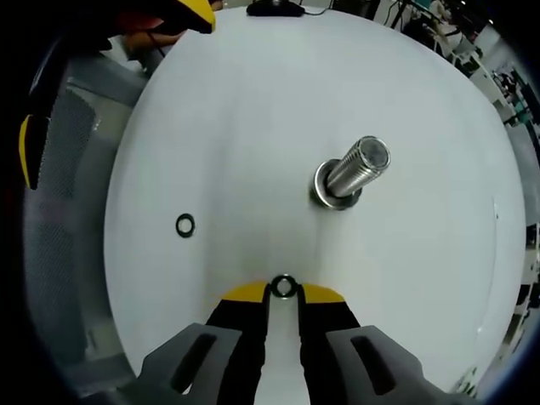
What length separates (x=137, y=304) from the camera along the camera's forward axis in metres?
0.118

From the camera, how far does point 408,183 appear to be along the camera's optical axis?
130 millimetres

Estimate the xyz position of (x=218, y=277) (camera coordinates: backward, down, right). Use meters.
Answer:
(-0.122, 0.055, -0.039)

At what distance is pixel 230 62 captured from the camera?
0.166m

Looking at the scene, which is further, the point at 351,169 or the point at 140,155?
the point at 140,155

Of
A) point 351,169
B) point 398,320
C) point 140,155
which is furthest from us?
point 140,155

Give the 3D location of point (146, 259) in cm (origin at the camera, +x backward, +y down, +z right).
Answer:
(-12.6, 4.9, -10.8)

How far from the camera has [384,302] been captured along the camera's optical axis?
0.111m

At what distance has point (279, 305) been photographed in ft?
0.381

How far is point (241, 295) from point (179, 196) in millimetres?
94

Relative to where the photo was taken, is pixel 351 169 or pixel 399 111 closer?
pixel 351 169

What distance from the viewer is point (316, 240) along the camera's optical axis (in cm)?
12.4

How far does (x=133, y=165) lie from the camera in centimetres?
14.4

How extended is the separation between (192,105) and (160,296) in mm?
183

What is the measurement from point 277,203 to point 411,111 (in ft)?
0.645

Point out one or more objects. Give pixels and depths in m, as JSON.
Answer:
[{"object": "small dark washer", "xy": [285, 285], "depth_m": 0.119}]

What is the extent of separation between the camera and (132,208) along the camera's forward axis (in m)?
0.136

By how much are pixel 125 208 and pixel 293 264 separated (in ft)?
0.538
